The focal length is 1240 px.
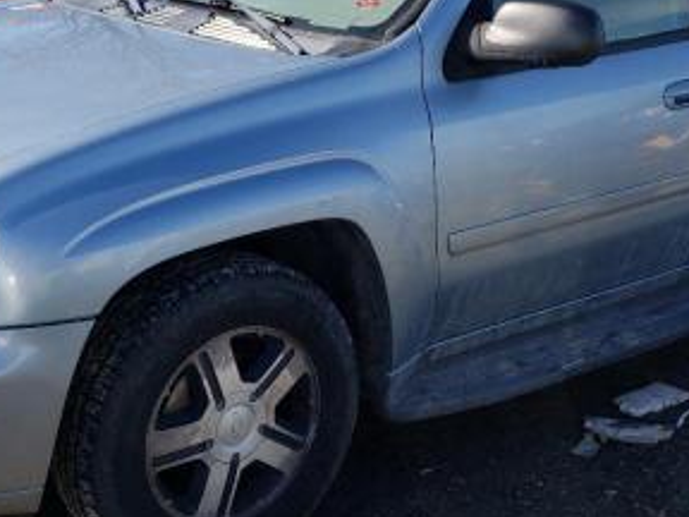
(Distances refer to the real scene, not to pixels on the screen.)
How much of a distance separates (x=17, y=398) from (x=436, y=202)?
3.93 feet

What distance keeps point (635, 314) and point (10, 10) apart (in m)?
2.24

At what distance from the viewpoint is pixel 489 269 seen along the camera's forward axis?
11.3 ft

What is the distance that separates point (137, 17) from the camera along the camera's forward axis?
370 cm

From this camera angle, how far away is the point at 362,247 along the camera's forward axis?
317cm

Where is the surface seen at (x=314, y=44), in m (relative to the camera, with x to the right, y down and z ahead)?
(-0.08, -0.57, 3.29)

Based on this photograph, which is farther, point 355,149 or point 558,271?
point 558,271

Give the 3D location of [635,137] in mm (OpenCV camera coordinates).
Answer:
(873, -363, 3712)

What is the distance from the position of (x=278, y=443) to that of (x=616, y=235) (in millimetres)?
1285

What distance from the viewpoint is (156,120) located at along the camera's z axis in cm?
285

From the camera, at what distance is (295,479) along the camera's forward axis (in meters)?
3.23

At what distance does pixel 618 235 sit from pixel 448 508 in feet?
3.21

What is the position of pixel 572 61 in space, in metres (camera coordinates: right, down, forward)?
(0.60, -0.52, 3.25)

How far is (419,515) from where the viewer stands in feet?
11.5

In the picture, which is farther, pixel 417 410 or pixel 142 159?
pixel 417 410

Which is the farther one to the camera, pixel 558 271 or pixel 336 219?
pixel 558 271

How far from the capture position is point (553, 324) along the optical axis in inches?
149

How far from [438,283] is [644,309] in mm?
1024

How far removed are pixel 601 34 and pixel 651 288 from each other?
3.68ft

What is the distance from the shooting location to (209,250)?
2.97 meters

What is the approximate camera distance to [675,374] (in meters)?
4.51
